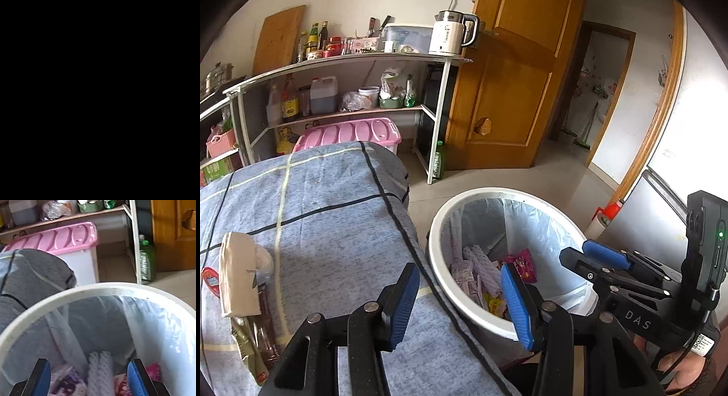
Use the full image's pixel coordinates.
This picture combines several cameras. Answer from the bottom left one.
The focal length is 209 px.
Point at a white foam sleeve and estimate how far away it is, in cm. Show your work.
Position in the image: (101, 383)
Edges: (87, 383), (114, 383)
Span in pixels = 114 - 87 = 27 px
Physical span: about 3.8 cm
Depth = focal length * physical span / span in pixels = 209 * 3.8 / 27 = 29.4 cm
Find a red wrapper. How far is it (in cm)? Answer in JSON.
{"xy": [123, 390], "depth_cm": 27.0}
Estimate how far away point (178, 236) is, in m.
1.040
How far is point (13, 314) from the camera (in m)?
0.300
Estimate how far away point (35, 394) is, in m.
0.087
